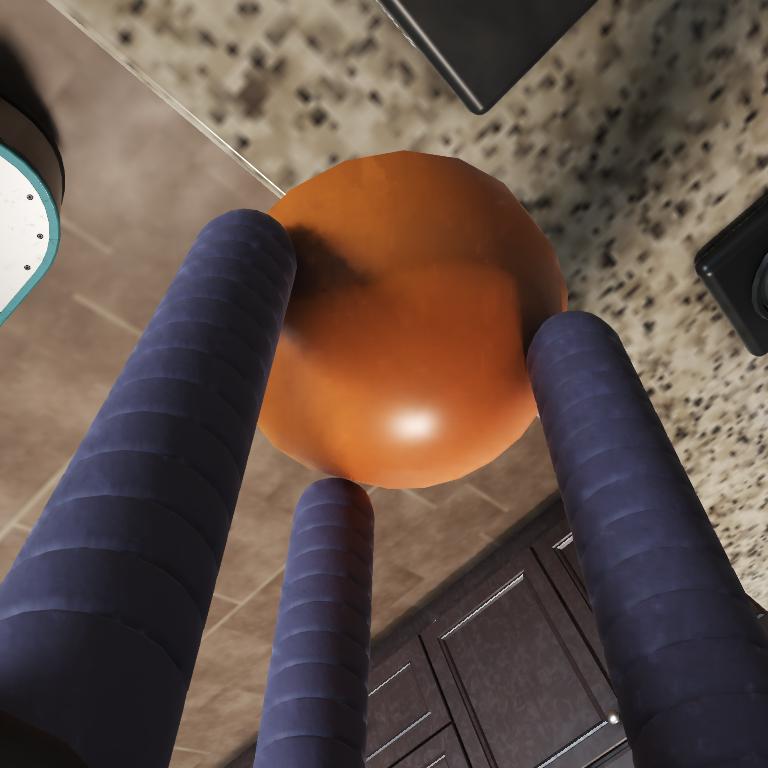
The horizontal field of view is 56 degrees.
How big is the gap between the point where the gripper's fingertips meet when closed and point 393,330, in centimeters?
2.3

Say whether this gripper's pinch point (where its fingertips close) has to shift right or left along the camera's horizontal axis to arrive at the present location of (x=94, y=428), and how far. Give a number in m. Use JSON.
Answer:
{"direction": "left", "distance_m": 0.029}

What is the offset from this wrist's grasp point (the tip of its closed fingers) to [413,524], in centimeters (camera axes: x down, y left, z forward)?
(41.0, -8.5, 195.6)

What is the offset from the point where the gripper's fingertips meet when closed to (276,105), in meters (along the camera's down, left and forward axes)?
(-0.136, 0.054, 0.224)

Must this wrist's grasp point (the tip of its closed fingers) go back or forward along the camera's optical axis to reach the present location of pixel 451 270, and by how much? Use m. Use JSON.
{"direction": "back", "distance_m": 0.023}

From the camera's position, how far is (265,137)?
37.3 centimetres

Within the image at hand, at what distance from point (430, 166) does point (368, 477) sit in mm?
58

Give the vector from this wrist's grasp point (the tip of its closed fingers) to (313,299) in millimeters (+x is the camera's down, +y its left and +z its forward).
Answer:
(-10, 12, -21)

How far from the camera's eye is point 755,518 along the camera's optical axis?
778 millimetres

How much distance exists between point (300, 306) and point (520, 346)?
1.54 inches

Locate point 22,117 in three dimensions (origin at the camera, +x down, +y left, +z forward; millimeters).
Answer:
(-390, 529, 1061)

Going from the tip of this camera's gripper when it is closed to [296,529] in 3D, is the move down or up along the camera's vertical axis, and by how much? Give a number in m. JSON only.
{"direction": "down", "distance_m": 0.032}

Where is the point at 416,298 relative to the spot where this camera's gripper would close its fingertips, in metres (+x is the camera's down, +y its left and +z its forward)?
(-0.010, -0.005, -0.023)

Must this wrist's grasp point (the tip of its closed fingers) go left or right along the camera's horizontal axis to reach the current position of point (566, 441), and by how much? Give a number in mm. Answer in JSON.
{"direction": "right", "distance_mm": 26}

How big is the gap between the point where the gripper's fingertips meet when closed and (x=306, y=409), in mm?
22

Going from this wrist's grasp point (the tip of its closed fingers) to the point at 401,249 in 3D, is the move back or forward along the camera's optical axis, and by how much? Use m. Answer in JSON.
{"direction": "back", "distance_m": 0.022}

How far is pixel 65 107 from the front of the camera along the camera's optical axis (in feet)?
3.827

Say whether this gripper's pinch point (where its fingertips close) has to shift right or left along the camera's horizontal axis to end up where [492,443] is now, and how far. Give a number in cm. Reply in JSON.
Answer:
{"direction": "right", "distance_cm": 2.0}

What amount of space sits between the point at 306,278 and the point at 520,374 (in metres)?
0.042

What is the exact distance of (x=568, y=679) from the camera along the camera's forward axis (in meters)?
1.871
